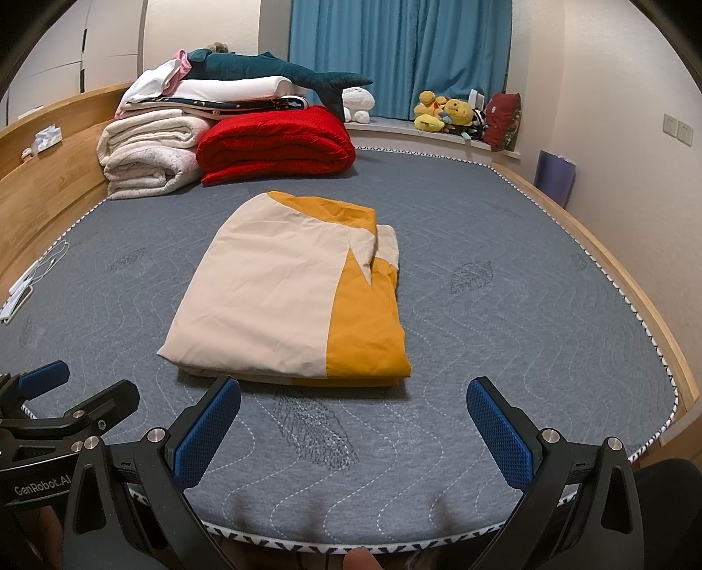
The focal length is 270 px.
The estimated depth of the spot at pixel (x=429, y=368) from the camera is 13 inches.
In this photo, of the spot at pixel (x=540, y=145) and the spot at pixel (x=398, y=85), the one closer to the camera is the spot at pixel (x=540, y=145).
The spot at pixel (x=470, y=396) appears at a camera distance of 4 inches.
